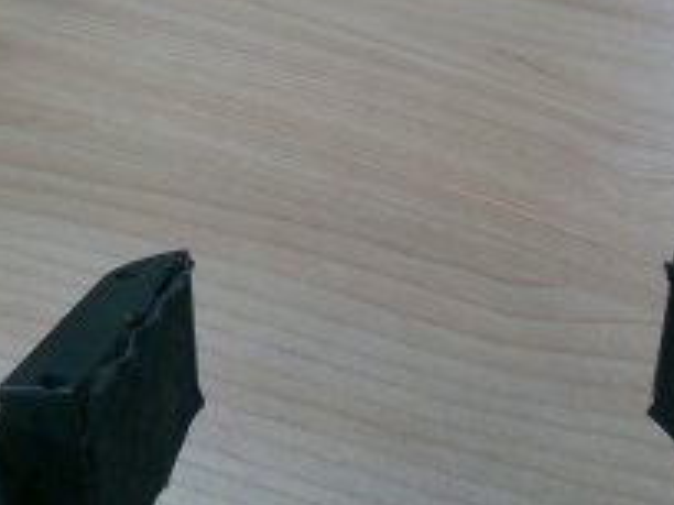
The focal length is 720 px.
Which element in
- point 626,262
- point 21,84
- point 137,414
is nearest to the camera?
point 137,414

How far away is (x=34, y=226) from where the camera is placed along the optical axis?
185mm

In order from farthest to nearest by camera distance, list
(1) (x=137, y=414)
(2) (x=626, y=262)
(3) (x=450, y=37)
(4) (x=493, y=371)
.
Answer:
(3) (x=450, y=37) → (2) (x=626, y=262) → (4) (x=493, y=371) → (1) (x=137, y=414)

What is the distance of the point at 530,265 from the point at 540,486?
0.059m

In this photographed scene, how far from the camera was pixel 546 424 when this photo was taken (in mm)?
154

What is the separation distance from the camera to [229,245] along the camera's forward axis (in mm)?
183

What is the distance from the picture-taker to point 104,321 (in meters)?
0.081

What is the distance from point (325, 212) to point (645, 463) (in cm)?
9.8

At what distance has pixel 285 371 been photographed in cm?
16.1

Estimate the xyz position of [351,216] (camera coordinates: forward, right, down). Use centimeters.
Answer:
(19.1, 0.4, -1.0)

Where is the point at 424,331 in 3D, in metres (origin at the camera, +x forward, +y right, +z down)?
(0.169, 0.021, 0.019)

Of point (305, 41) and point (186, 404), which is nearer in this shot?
point (186, 404)

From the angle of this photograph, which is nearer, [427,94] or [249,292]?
[249,292]

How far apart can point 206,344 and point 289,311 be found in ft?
0.068

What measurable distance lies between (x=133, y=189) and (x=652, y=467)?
14.4 cm

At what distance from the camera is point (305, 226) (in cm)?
18.8

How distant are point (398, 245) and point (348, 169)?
0.099 feet

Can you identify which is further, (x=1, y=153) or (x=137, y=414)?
(x=1, y=153)

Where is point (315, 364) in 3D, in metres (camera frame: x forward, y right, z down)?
(0.162, -0.005, 0.025)

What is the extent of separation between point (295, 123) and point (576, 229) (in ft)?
0.283

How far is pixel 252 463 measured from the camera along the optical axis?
0.482ft

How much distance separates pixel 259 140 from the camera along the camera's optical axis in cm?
20.9

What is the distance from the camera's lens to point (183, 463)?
5.76 inches
